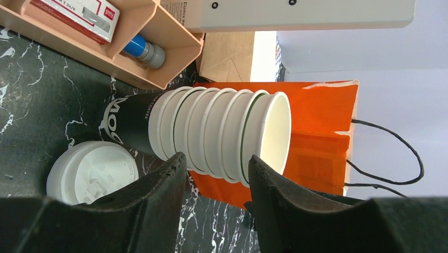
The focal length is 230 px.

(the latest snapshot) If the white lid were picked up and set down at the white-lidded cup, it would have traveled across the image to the right.
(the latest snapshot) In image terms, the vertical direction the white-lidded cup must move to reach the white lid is down.
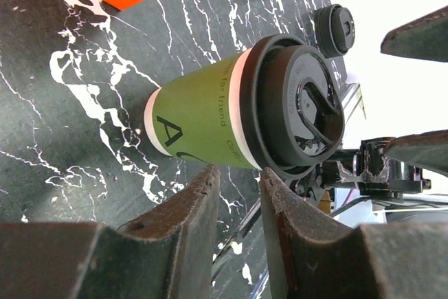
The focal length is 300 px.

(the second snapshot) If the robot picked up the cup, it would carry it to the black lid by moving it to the right in the frame.
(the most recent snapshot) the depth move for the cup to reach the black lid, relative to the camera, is farther
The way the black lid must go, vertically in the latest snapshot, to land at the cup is down.
